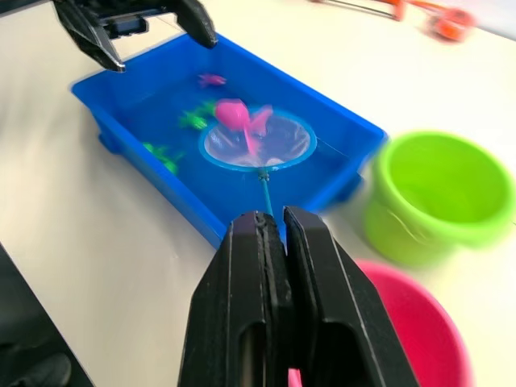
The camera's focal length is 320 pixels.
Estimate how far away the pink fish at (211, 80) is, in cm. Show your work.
Real span ~ 3.7 cm
Endpoints: (199, 80), (226, 80)
Span in pixels = 226 - 199 = 27 px
Distance = focal length * real span / span in pixels = 320 * 3.7 / 27 = 43.9 cm
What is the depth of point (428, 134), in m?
0.286
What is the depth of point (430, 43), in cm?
53.8
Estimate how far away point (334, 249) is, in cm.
7.0
